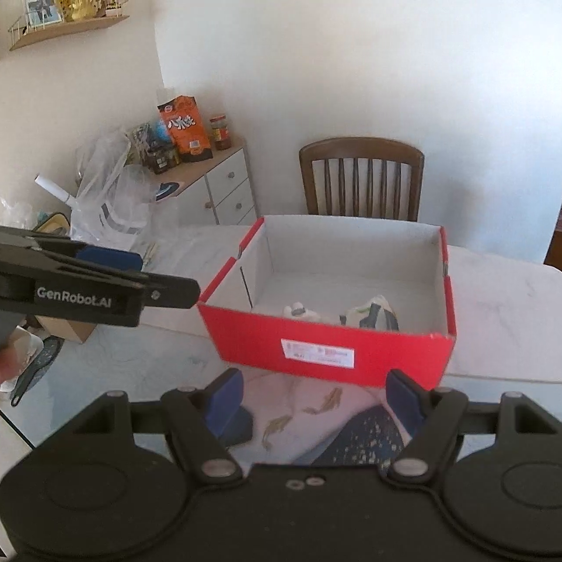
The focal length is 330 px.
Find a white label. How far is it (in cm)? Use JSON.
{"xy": [317, 352], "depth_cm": 34.6}
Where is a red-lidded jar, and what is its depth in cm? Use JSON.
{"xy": [221, 131], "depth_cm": 108.8}
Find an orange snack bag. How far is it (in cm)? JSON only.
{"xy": [188, 129], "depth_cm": 98.1}
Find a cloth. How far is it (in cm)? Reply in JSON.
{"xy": [323, 419], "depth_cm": 34.8}
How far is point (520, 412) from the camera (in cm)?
7.5
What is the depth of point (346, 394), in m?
0.370
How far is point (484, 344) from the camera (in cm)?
40.0
